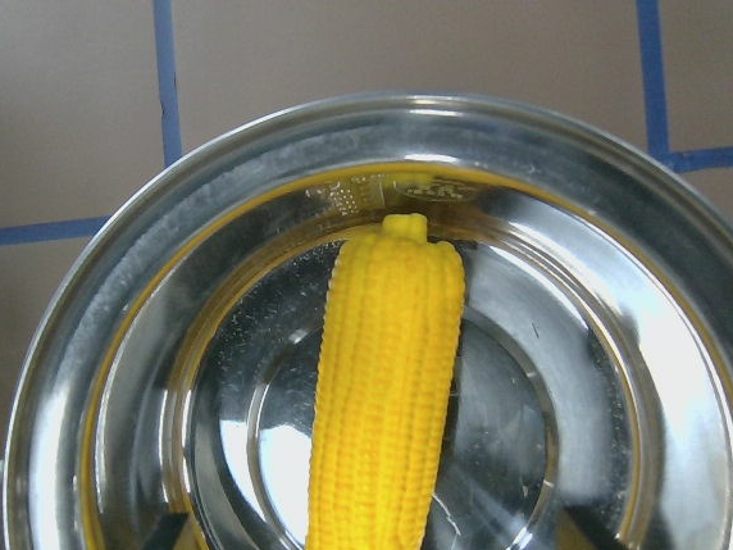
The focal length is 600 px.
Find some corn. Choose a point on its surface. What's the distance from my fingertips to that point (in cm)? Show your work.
Where the fingertips would meet: pixel (371, 524), depth ≈ 16.0 cm
Corn: pixel (396, 282), depth ≈ 21.9 cm
Ahead = object depth - fingertip depth = 21.9 - 16.0 = 5.9 cm
Right of the fingertips ≈ 1.4 cm
Down from the fingertips ≈ -6.8 cm
Distance = √(ahead² + right² + down²) = √(5.9² + 1.4² + (-6.8)²) = 9.1 cm
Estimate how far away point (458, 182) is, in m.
0.196
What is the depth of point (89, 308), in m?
0.195
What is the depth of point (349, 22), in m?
0.316
